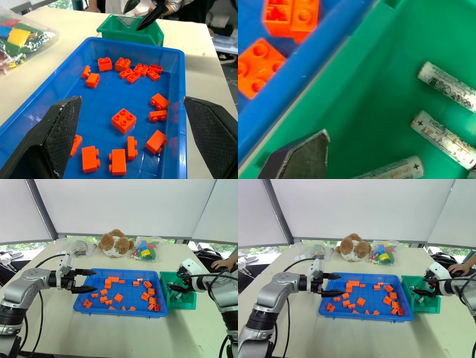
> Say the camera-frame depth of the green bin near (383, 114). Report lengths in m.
0.203 m
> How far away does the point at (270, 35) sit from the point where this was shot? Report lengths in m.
0.210 m
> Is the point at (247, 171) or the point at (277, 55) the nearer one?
The point at (247, 171)
